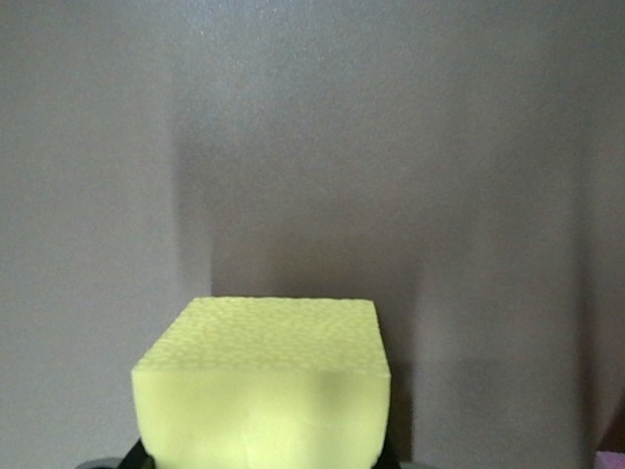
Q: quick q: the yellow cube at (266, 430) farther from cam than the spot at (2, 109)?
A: no
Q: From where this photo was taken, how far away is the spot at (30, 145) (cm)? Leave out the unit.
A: 18.0
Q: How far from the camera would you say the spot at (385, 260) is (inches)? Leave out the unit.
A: 7.0
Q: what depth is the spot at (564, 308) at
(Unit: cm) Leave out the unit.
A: 17.8
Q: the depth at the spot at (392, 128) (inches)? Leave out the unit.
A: 6.7
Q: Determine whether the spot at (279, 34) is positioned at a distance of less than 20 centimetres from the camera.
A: yes
